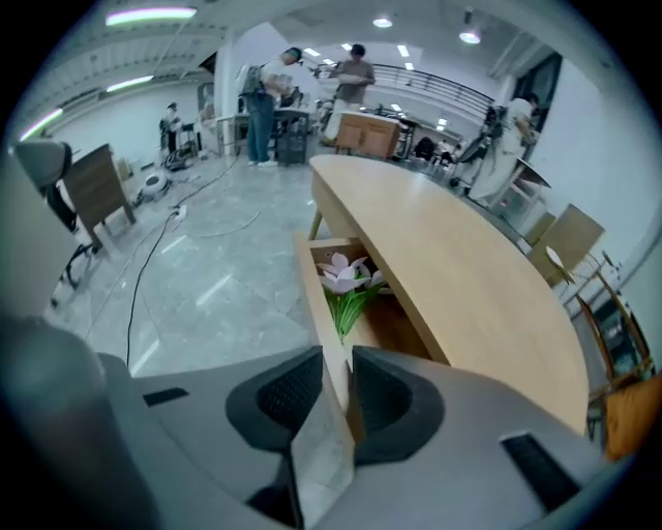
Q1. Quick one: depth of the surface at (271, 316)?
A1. 54.0 cm

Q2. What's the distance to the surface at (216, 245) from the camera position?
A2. 72.8 cm

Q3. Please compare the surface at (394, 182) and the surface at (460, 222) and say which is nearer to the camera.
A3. the surface at (460, 222)

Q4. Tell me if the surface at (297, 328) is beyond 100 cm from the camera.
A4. no

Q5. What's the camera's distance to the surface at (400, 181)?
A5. 41.2 cm

